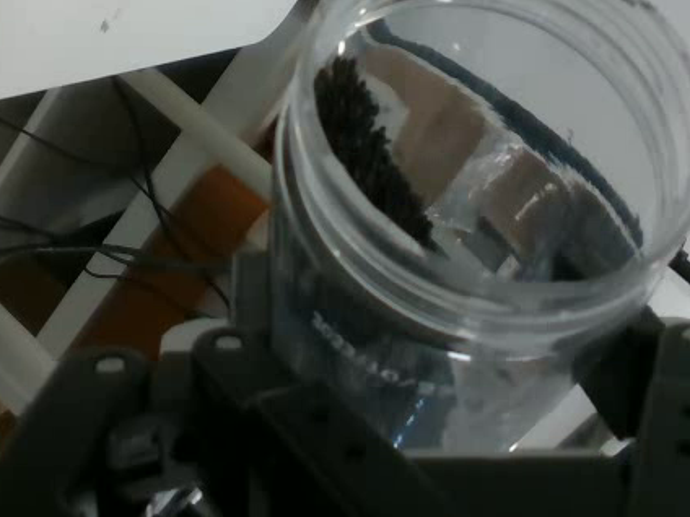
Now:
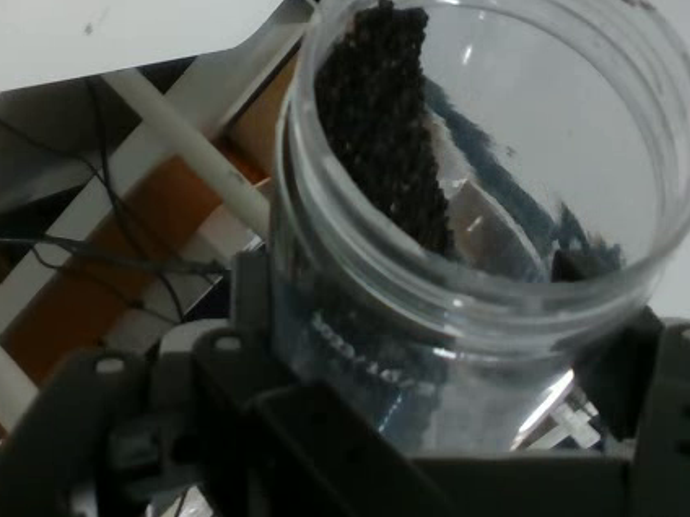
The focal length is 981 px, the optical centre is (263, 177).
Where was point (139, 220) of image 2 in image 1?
[188, 230]
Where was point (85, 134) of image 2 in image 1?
[130, 152]
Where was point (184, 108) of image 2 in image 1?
[222, 115]
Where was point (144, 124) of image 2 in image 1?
[183, 134]
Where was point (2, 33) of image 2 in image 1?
[14, 33]
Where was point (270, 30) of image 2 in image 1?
[302, 28]
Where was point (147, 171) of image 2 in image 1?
[191, 181]
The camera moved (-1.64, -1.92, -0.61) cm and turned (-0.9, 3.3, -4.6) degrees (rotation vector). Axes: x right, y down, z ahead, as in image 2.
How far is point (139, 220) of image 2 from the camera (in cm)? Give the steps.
Same point in image 1: (188, 230)
Lens distortion: small
With the camera's turn undone = (188, 230) rotated by (0.9, -3.3, 4.6) degrees = (128, 206)
Parallax in y = 206 - 220 = -14 px
Pixels from centre = 206 - 177 = 29 px
Depth = (focal length · move down - pixels from centre · move ahead) / parallax = (981 · (-1.92) - 29 · (-0.61)) / (-14) = (-1883.52 - (-17.69)) / (-14) = -1865.83 / (-14) = 133.3 cm
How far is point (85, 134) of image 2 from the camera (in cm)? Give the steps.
Same point in image 1: (130, 152)
Lens distortion: small
With the camera's turn undone = (130, 152) rotated by (0.9, -3.3, 4.6) degrees = (75, 123)
Parallax in y = 123 - 134 = -11 px
Pixels from centre = 123 - 177 = -54 px
Depth = (focal length · move down - pixels from centre · move ahead) / parallax = (981 · (-1.92) - (-54) · (-0.61)) / (-11) = (-1883.52 - 32.94) / (-11) = -1916.46 / (-11) = 174.2 cm
